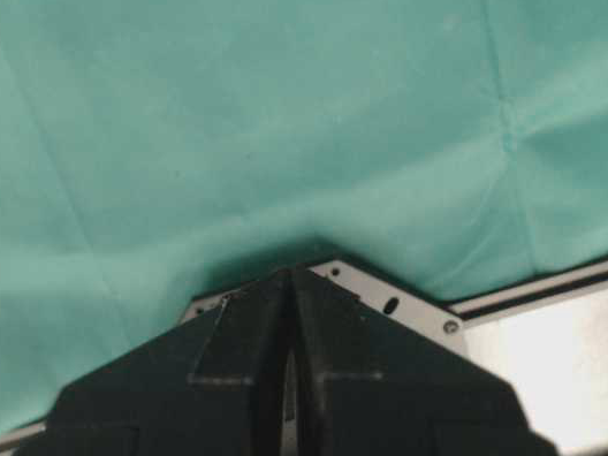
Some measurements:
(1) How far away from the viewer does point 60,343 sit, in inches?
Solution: 16.6 inches, roughly.
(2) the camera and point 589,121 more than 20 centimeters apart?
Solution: Yep.
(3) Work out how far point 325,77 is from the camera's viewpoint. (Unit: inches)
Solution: About 14.8 inches from the camera.
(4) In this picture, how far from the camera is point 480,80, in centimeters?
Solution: Close to 38.5 centimeters.
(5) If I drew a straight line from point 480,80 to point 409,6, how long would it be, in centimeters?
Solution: roughly 5.3 centimeters
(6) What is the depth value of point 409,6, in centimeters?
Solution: Estimated at 36.9 centimeters.
